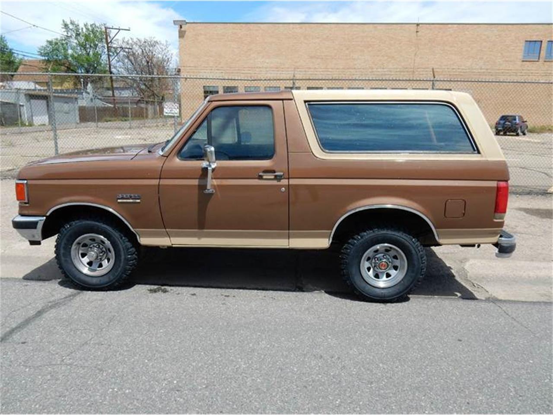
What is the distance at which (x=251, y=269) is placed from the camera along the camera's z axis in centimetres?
460

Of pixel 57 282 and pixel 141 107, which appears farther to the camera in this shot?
pixel 141 107

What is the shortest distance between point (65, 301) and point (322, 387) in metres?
2.66

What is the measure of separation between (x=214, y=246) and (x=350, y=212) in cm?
138

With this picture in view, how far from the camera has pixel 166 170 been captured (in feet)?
11.8

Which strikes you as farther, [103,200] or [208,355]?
[103,200]

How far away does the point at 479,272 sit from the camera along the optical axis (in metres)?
4.55

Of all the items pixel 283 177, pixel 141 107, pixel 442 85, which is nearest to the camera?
pixel 283 177

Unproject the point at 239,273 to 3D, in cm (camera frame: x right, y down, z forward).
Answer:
(-43, 78, 445)

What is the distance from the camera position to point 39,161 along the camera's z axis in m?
3.94

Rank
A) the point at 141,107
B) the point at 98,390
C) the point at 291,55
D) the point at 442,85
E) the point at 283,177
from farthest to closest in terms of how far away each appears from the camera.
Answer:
the point at 141,107
the point at 291,55
the point at 442,85
the point at 283,177
the point at 98,390

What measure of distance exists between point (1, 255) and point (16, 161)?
8277 mm

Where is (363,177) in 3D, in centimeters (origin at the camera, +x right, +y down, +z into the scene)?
(79, -27, 347)

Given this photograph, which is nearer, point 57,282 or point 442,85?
point 57,282

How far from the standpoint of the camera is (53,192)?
3.72m

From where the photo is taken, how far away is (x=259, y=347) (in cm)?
296

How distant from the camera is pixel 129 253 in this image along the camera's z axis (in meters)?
3.86

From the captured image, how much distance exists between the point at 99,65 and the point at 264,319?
223 feet

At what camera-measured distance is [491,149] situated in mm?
3445

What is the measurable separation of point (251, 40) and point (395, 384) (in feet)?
125

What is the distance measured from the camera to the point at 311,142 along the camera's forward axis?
3.53m

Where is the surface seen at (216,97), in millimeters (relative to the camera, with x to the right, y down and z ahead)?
(-578, -1057, 3676)

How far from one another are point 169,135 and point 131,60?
40.2 meters
